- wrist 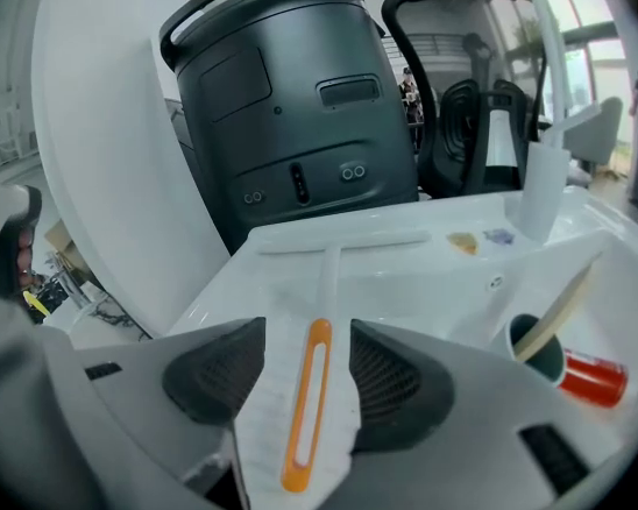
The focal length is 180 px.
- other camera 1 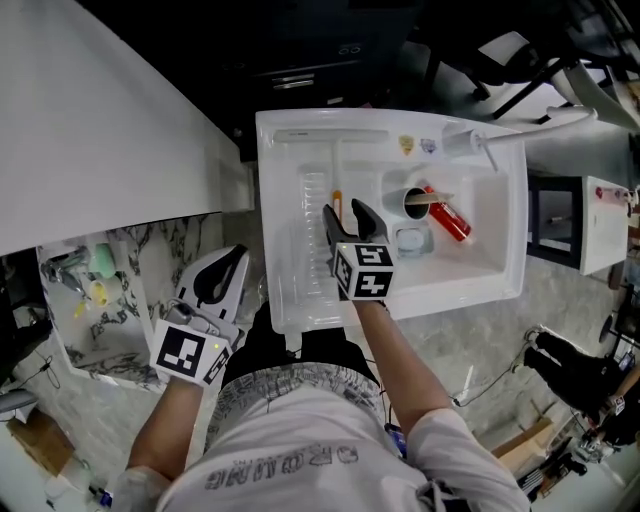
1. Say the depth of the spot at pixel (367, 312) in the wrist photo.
7.0 inches
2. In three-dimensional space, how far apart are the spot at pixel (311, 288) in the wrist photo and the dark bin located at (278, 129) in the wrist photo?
11.8 inches
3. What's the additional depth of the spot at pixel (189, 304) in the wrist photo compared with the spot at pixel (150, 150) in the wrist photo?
3.8 inches
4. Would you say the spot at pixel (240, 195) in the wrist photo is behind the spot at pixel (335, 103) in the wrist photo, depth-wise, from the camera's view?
yes
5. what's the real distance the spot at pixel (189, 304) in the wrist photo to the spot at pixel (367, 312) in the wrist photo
13.0 inches
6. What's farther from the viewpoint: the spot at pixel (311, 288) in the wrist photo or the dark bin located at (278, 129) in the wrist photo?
the dark bin located at (278, 129) in the wrist photo
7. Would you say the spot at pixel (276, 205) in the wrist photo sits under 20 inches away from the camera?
yes
